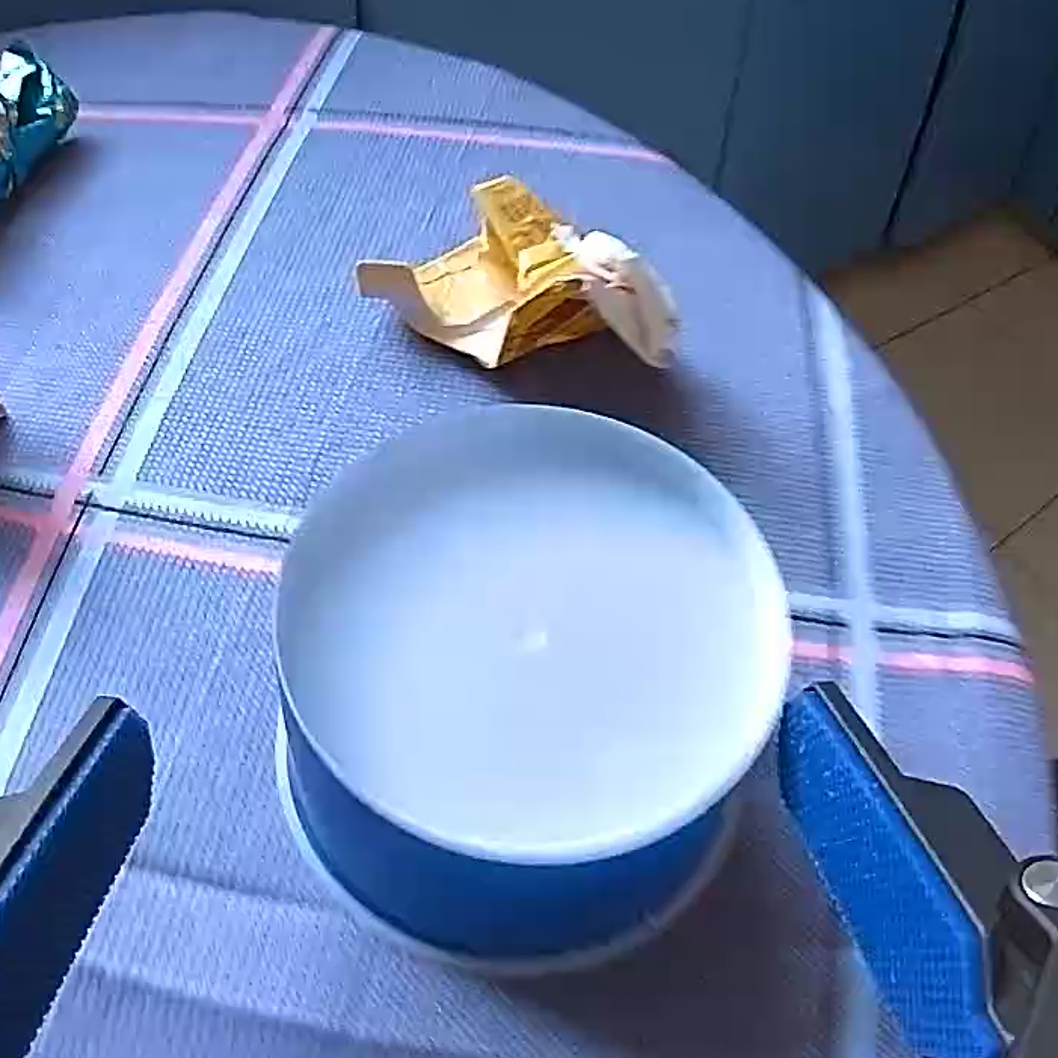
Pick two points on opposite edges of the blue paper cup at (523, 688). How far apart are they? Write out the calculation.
Physical size ≈ 6.6 cm
Endpoints: (278, 688), (787, 688)
Size in pixels = 787 − 278 = 509 px
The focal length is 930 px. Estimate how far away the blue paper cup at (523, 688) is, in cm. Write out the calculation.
Distance from the camera = focal length × physical size ÷ size in pixels = 930 × 6.6 ÷ 509 = 12.1 cm
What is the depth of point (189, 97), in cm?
30.1
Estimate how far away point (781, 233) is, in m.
1.014
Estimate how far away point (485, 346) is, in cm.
21.4
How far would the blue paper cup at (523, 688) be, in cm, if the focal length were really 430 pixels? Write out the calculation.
Distance from the camera = focal length × physical size ÷ size in pixels = 430 × 6.6 ÷ 509 = 5.6 cm
